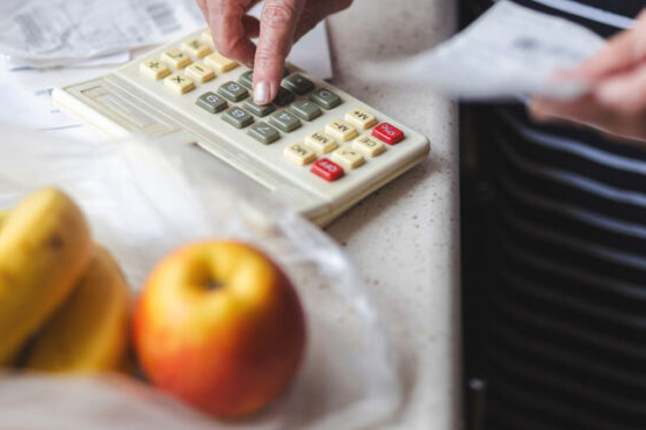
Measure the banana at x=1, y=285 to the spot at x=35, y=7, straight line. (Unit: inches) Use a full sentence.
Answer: The banana at x=1, y=285 and the spot at x=35, y=7 sit about 13.4 inches from each other.
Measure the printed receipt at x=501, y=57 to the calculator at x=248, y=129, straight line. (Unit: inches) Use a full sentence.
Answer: The printed receipt at x=501, y=57 and the calculator at x=248, y=129 sit about 7.1 inches from each other.
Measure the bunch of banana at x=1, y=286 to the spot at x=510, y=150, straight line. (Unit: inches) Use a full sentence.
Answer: The bunch of banana at x=1, y=286 and the spot at x=510, y=150 sit about 18.6 inches from each other.
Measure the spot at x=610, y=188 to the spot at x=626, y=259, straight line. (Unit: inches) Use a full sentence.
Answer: The spot at x=610, y=188 and the spot at x=626, y=259 sit about 2.0 inches from each other.
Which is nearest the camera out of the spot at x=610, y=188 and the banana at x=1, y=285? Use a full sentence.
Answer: Between the spot at x=610, y=188 and the banana at x=1, y=285, the one more in the foreground is the banana at x=1, y=285.
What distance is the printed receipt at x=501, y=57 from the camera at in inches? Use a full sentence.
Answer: The printed receipt at x=501, y=57 appears at a camera distance of 28.3 inches.
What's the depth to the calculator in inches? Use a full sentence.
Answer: Seen from the camera, the calculator lies at a depth of 33.6 inches.
